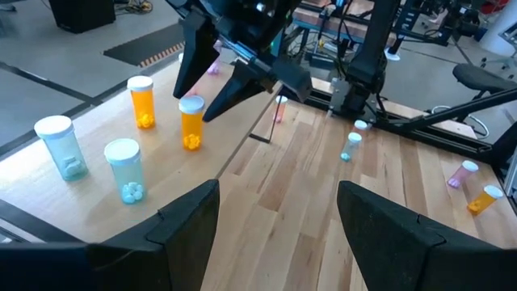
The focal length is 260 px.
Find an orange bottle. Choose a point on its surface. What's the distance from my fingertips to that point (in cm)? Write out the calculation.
Where the fingertips would meet: pixel (284, 193), depth ≈ 11.0 cm
Orange bottle: pixel (140, 82), depth ≈ 30.1 cm
Ahead = object depth - fingertip depth = 30.1 - 11.0 = 19.1 cm
Right of the fingertips ≈ -14.8 cm
Down from the fingertips ≈ -9.5 cm
Distance = √(ahead² + right² + down²) = √(19.1² + (-14.8)² + (-9.5)²) = 26.0 cm
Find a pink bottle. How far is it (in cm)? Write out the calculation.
Location: (469, 168)
Edges: (450, 186), (473, 162)
Size in the image = √((473 - 450)² + (186 - 162)²) = 33 px
Actual size ≈ 6.6 cm
Distance from the camera = focal length · actual size / size in the image = 260 · 6.6 / 33 = 52.0 cm
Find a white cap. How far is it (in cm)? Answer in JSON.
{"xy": [54, 126], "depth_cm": 22.7}
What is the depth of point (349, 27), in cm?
153.1
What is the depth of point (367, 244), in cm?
8.4
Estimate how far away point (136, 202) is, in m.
0.252
